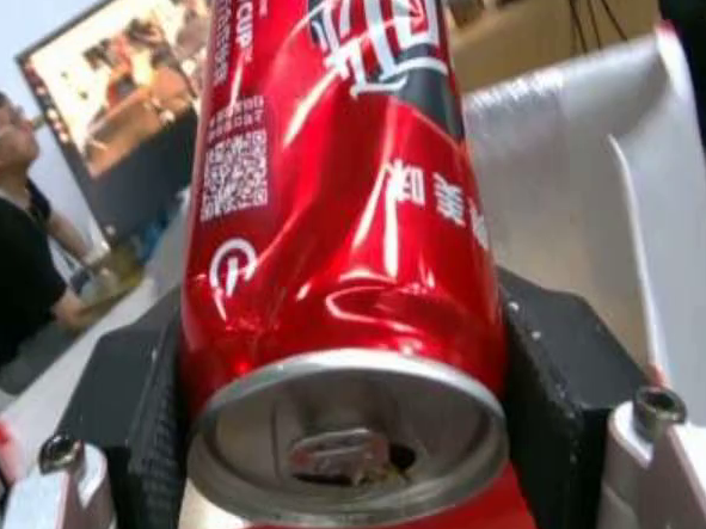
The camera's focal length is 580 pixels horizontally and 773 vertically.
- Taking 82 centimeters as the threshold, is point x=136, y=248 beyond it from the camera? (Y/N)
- Y.
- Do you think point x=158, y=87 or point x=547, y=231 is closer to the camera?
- Point x=547, y=231.
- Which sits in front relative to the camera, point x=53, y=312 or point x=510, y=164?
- Point x=510, y=164.
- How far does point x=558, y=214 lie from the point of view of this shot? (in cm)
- 30 centimeters.
